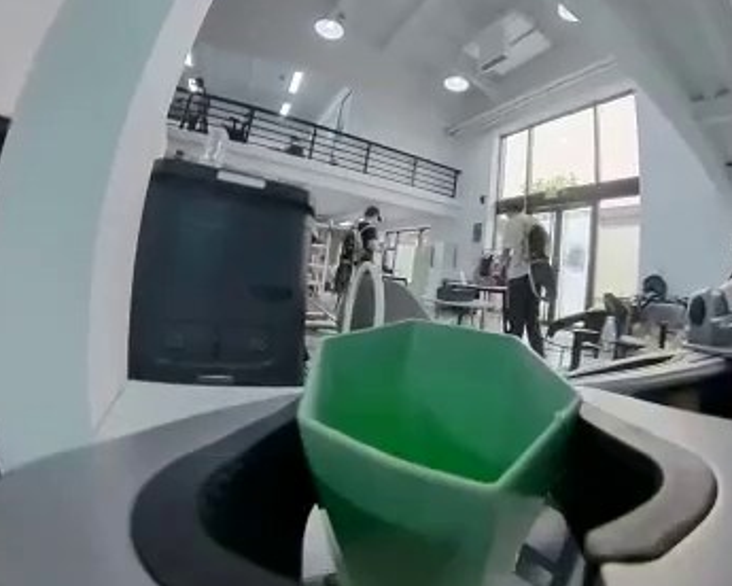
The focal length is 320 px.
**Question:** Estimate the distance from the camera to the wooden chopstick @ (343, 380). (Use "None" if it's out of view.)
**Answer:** None

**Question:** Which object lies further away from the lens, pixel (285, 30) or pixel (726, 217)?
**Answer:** Pixel (285, 30)

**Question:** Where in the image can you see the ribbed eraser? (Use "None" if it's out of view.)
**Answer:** None

